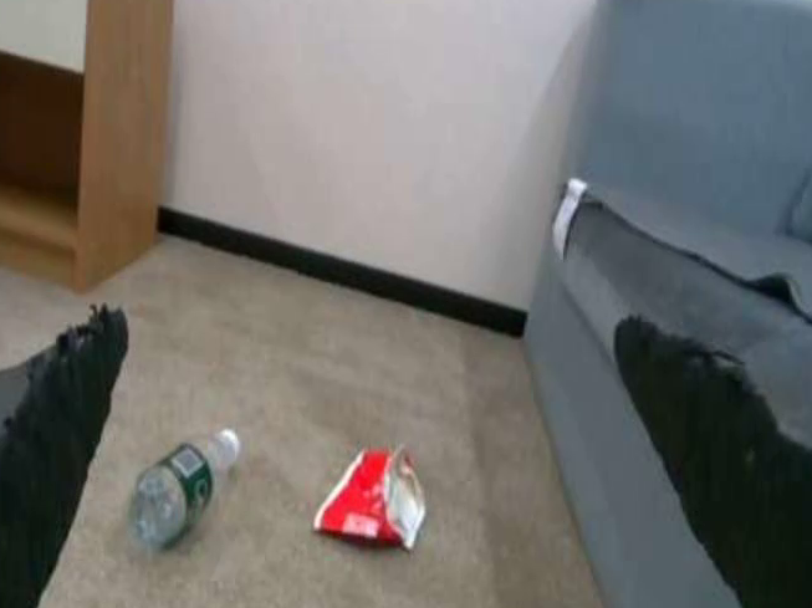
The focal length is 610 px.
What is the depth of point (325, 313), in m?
1.208
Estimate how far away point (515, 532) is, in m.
0.755
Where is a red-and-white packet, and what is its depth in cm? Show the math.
Position in the image: (374, 497)
Endpoints: (334, 489), (425, 504)
Apparent span = sqrt((425 - 334)^2 + (504 - 489)^2) = 92 px
True span ≈ 11.4 cm
Distance from the camera = focal length * true span / apparent span = 610 * 11.4 / 92 = 75.6 cm
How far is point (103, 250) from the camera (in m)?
1.096
